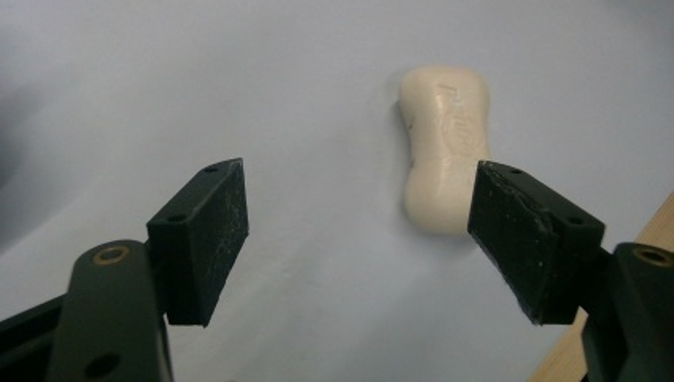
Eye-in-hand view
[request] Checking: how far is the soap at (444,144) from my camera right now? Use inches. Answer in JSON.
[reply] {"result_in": 6.7}
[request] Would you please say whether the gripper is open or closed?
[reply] Open
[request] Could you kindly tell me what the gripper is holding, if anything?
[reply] It isn't holding anything.
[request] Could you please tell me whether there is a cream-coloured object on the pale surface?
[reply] Yes, there is.
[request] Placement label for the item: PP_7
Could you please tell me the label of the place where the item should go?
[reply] PP_7
